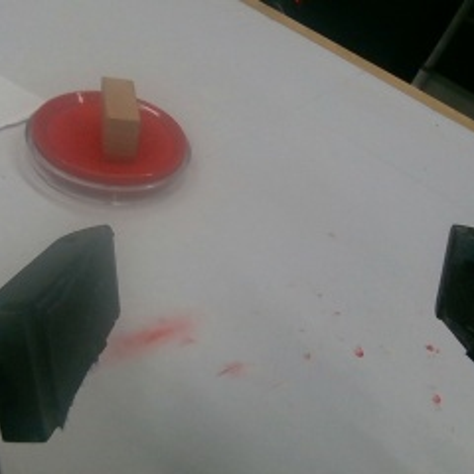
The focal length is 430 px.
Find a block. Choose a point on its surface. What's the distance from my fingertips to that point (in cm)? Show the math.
Where the fingertips would meet: pixel (278, 261), depth ≈ 11.2 cm
Block: pixel (119, 117), depth ≈ 18.7 cm
Ahead = object depth - fingertip depth = 18.7 - 11.2 = 7.5 cm
Right of the fingertips ≈ -6.3 cm
Down from the fingertips ≈ -5.8 cm
Total distance = sqrt(ahead^2 + right^2 + down^2) = sqrt(7.5^2 + (-6.3)^2 + (-5.8)^2) = 11.4 cm
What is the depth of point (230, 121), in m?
0.287
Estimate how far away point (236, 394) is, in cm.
15.5
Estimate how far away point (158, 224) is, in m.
0.202
